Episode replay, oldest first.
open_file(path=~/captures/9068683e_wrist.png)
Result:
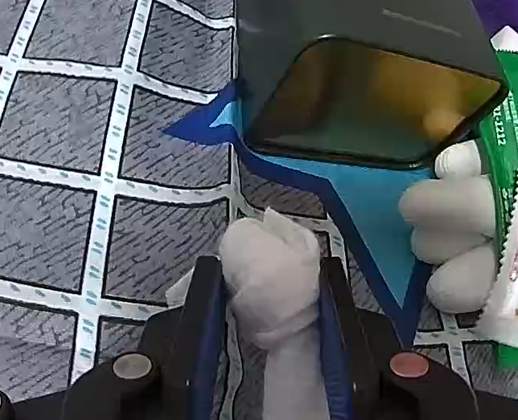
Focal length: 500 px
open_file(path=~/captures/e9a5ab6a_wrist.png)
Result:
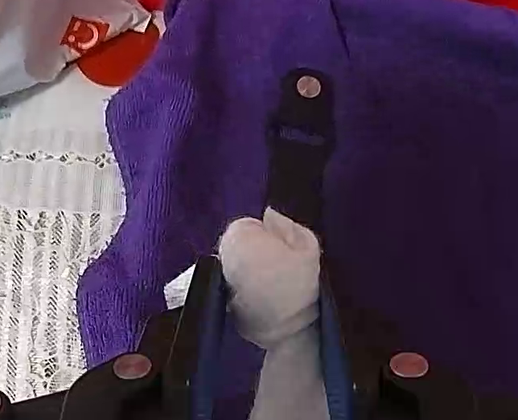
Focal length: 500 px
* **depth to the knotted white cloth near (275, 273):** 4 inches
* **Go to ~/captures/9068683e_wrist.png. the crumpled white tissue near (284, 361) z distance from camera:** 5 inches
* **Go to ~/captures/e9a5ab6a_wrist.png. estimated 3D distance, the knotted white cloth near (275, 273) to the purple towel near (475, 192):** 5 inches
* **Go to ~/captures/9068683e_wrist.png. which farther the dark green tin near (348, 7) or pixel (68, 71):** pixel (68, 71)
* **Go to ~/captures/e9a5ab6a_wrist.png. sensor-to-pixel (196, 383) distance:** 3 inches
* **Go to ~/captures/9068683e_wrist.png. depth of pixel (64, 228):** 5 inches
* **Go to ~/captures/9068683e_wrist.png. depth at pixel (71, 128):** 6 inches
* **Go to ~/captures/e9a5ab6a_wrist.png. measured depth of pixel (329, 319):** 4 inches
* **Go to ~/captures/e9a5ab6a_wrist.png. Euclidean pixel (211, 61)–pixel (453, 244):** 5 inches
